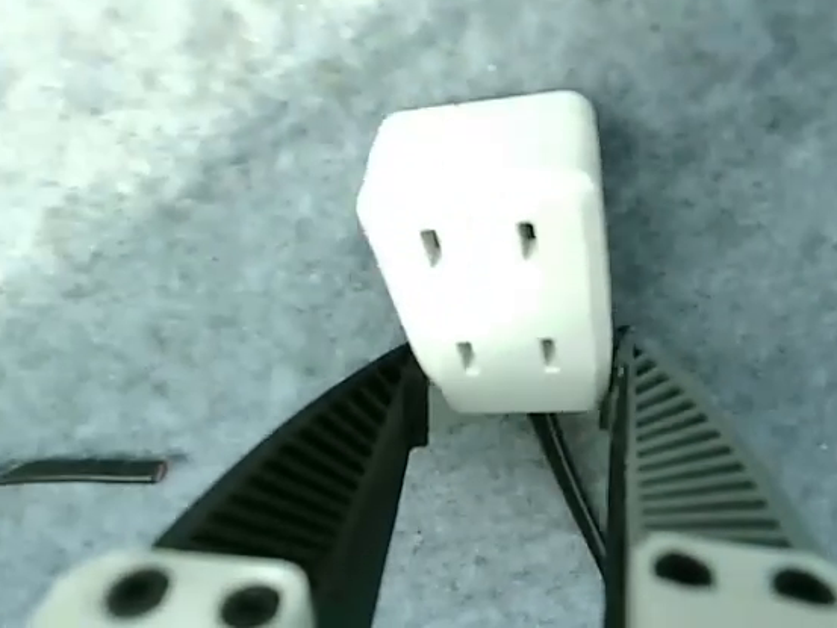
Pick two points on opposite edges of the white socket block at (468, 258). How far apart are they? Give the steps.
Physical size ≈ 3.0 cm
Edges: (380, 266), (606, 248)
Apparent size = sqrt((606 - 380)^2 + (266 - 248)^2) = 227 px
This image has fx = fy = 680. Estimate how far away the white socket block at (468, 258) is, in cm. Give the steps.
Depth = focal length * physical size / apparent size = 680 * 3.0 / 227 = 9.0 cm
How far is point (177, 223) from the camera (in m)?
0.104
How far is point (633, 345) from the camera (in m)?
0.111
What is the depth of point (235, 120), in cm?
9.5
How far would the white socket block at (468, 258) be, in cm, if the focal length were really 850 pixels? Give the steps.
Depth = focal length * physical size / apparent size = 850 * 3.0 / 227 = 11.2 cm
